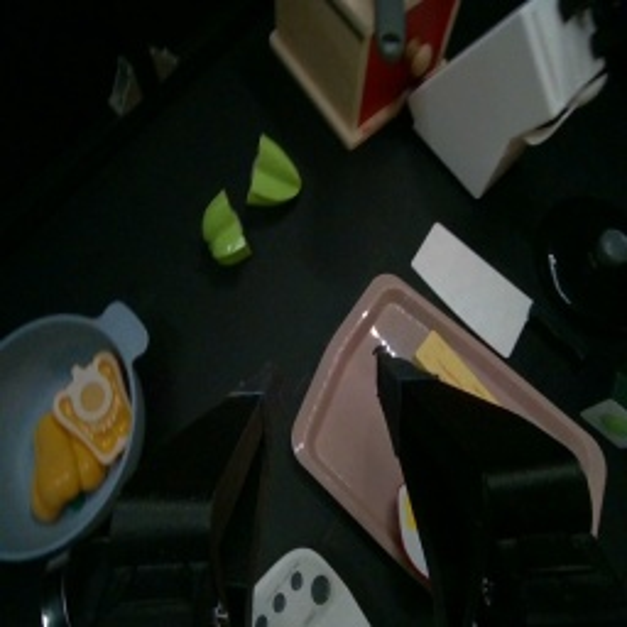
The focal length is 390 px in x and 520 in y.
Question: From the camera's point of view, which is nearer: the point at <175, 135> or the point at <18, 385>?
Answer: The point at <18, 385>.

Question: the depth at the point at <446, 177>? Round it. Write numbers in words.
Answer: Sixteen inches.

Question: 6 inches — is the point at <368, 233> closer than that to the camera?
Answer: No.

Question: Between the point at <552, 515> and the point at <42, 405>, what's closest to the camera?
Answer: The point at <552, 515>.

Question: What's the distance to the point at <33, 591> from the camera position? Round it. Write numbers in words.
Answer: Eleven inches.

